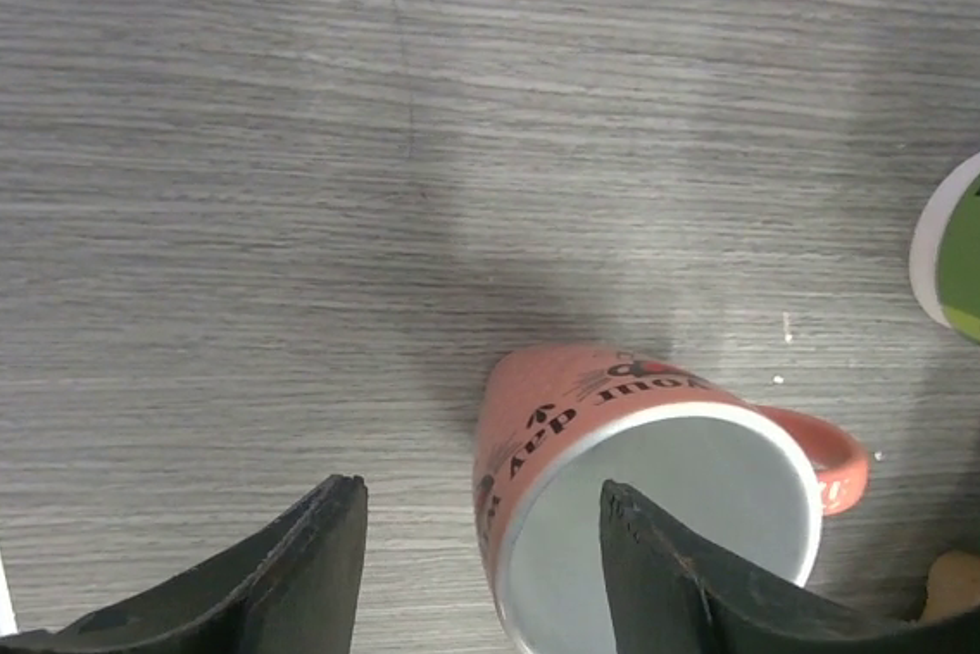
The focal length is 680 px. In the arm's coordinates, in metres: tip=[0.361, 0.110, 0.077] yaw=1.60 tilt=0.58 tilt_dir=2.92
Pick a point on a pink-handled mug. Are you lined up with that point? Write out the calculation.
Pink-handled mug: at (713, 489)
Going straight down, the gripper lands at: (481, 492)
Offset right in the image ≈ 0.056 m
Offset up in the image ≈ -0.004 m
Image right, in the arm's axes = (cos(yaw), sin(yaw)) = (cos(1.60), sin(1.60)) = (-0.029, 1.000)
Image up, in the arm's axes = (-sin(yaw), cos(yaw)) = (-1.000, -0.029)
Move = offset right * image right + offset up * image up = 0.056 * (-0.029, 1.000) + (-0.004) * (-1.000, -0.029) = (0.002, 0.056) m
Goal = tip + move = (0.361, 0.110) + (0.002, 0.056) = (0.363, 0.166) m
Length of the move = sqrt(0.002^2 + 0.056^2) = 0.056 m
Lined up (within 0.02 m)? 0.056 >= 0.02, so no
